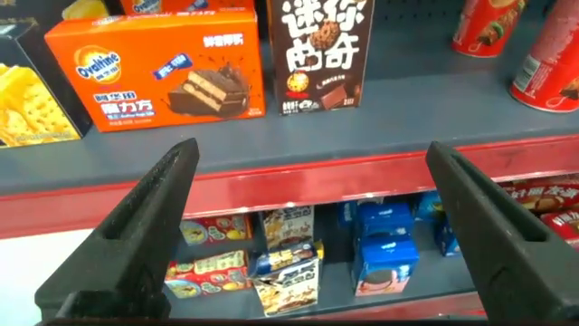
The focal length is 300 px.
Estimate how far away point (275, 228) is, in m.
0.639
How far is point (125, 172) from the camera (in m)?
0.289
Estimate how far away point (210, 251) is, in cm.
68.3
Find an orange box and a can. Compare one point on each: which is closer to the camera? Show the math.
Orange box: pixel (161, 69), depth ≈ 28.3 cm
Can: pixel (489, 16), depth ≈ 39.3 cm
Comparison: 28.3 < 39.3
Closer: orange box
